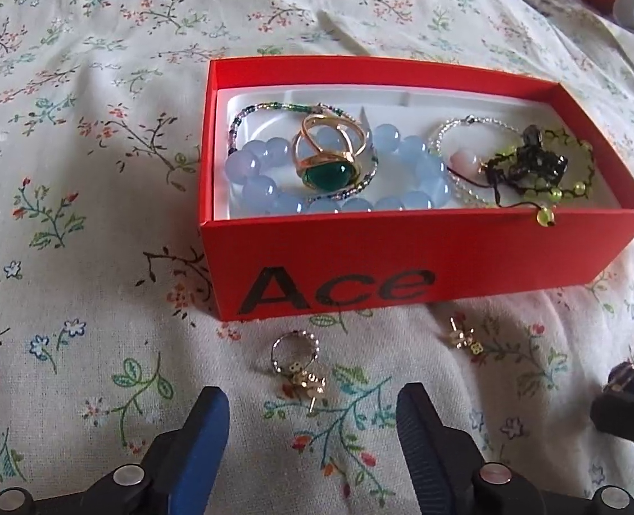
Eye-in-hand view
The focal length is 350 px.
- Please tell me the depth of the green stone at (327, 173) as seen from the camera. (Unit: cm) Round it. Digits only.
= 14
- Please tell me the depth of the small gold earring at (295, 361) as seen from the camera. (Unit: cm) Round it. Digits only.
= 14
- Please tell me the depth of the spot at pixel (161, 183) as seen from the camera. (Unit: cm) Round it. Digits only.
= 18
- Please tell me the depth of the spot at pixel (348, 456) as seen from the camera. (Unit: cm) Round it. Digits only.
= 13
- Please tell me the depth of the spot at pixel (623, 461) as seen from the camera. (Unit: cm) Round it. Digits only.
= 12
- Please tell me the depth of the spot at pixel (542, 238) as seen from the camera. (Unit: cm) Round it. Digits only.
= 14
